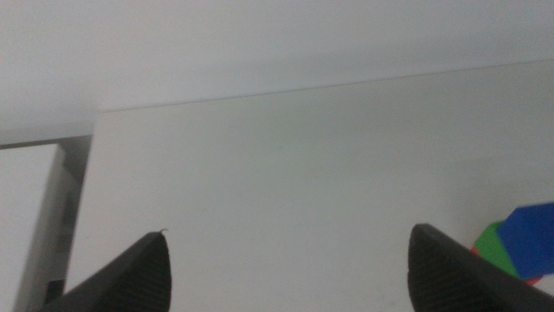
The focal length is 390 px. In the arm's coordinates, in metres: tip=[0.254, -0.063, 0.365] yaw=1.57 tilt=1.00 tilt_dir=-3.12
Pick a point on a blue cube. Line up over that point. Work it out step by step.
Blue cube: at (525, 230)
Spot straight below the gripper: below the image
Error right in the image ≈ 0.204 m
Error up in the image ≈ 0.097 m
Image right, in the arm's axes = (cos(yaw), sin(yaw)) = (cos(1.57), sin(1.57)) = (0.001, 1.000)
Image up, in the arm's axes = (-sin(yaw), cos(yaw)) = (-1.000, 0.001)
Move = error right × image right + error up × image up = 0.204 × (0.001, 1.000) + 0.097 × (-1.000, 0.001) = (-0.097, 0.204) m
Target = tip + move = (0.254, -0.063) + (-0.097, 0.204) = (0.157, 0.141) m
Distance to move = √((-0.097)² + 0.204²) = 0.226 m
Already lined up (within 0.02 m)? 0.226 ≥ 0.02, so no
